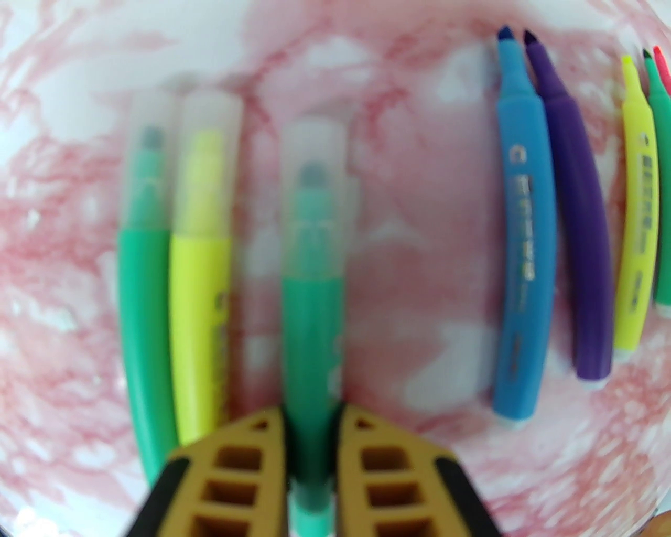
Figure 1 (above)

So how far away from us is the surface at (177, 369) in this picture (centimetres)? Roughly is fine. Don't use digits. eight centimetres
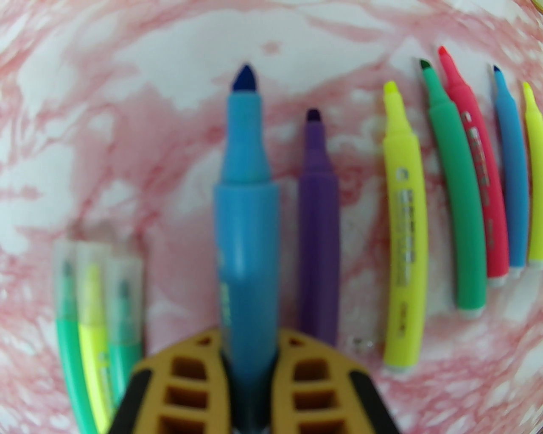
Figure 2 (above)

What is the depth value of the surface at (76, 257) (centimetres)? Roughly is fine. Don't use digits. ten centimetres
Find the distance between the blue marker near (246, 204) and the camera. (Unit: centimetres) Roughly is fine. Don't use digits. six centimetres
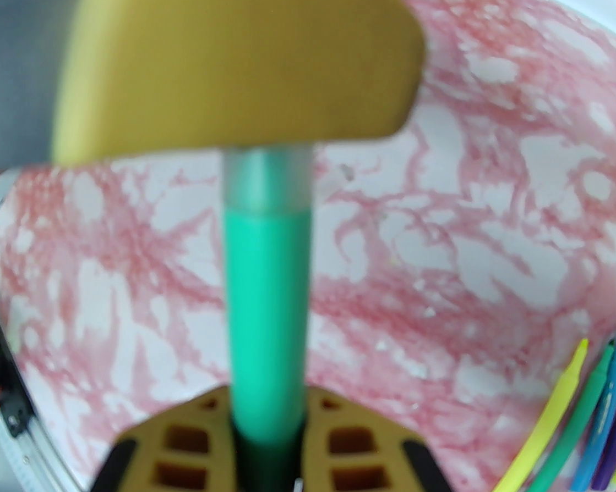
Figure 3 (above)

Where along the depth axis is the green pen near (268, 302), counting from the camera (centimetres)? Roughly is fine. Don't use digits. five centimetres
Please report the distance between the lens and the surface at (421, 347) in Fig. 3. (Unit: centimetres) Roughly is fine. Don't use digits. twenty-one centimetres
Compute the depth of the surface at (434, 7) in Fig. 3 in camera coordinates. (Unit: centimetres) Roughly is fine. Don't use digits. thirty centimetres
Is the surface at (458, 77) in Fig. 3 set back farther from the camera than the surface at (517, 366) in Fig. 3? yes
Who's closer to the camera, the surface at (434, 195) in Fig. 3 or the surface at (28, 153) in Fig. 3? the surface at (28, 153) in Fig. 3
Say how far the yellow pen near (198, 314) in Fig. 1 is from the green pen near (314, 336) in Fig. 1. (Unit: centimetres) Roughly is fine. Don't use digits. three centimetres
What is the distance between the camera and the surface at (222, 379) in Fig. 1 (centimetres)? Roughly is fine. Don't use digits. nine centimetres
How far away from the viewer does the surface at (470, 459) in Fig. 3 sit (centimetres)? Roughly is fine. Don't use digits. eighteen centimetres
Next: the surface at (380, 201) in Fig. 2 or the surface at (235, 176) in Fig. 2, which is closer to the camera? the surface at (235, 176) in Fig. 2
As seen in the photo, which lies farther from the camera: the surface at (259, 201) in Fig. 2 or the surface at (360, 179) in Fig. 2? the surface at (360, 179) in Fig. 2
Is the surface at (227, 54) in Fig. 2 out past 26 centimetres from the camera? no
